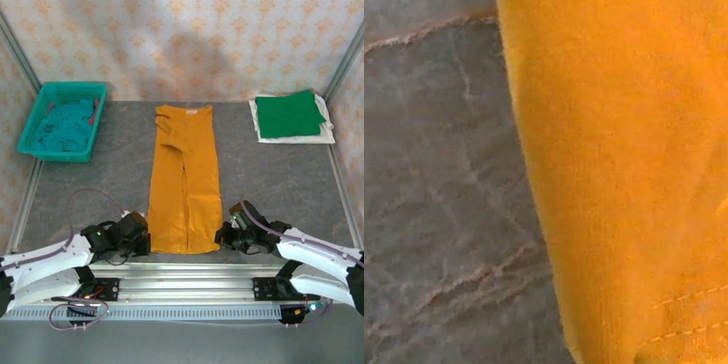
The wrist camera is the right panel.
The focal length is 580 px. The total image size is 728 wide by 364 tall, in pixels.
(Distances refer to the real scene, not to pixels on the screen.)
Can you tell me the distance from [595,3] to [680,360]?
62mm

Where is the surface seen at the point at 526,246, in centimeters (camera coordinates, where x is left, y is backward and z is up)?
(0.3, -10.4, -1.1)

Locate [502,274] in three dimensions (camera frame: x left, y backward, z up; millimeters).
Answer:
(7, -103, -16)

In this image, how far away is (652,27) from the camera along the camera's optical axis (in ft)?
0.30

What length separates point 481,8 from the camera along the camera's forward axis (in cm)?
9.5

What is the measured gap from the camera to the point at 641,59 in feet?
0.30

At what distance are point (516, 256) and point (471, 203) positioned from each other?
0.01 m

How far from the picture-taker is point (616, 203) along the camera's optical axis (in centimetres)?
9.0

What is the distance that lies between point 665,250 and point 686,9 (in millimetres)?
41

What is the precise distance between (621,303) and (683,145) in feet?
0.09

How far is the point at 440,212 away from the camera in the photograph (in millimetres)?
99

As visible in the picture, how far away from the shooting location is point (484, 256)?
0.10m

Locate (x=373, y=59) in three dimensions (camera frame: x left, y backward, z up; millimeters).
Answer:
(26, -92, 19)

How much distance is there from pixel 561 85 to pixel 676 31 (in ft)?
0.07

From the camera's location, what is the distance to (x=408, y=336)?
10.1 cm

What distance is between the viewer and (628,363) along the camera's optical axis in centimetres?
8.4

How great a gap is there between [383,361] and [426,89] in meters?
0.05

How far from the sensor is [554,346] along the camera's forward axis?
108 mm
